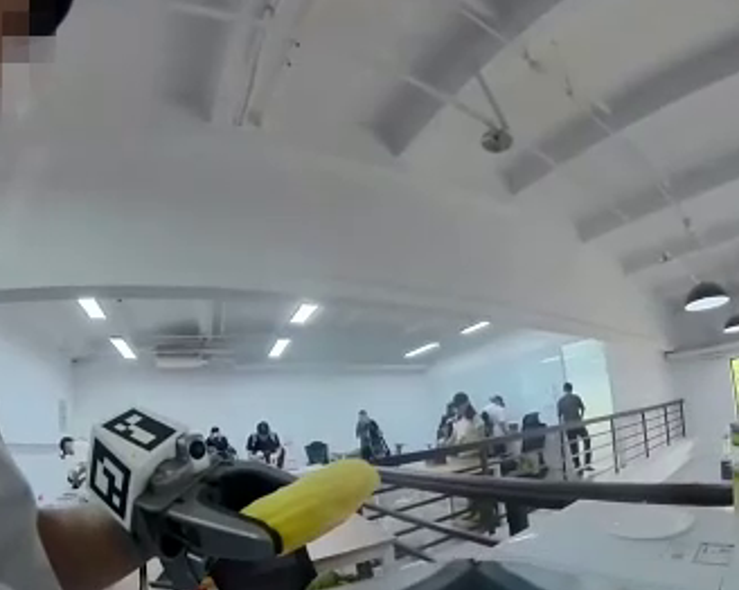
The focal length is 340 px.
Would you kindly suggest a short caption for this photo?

Gripper at work in a bright, busy room

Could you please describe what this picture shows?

A gripper with black-and-white square markers holds a long yellow object in a large white room, with a dark railing and several people in the background.

What depth does the camera see the corn cob at (x=309, y=501) at, in centimetres? Answer in JSON.

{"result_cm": 22}

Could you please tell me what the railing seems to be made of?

Dark metal, it seems

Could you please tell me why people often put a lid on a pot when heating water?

A lid keeps heat and steam in, so the water boils sooner and less energy is wasted.

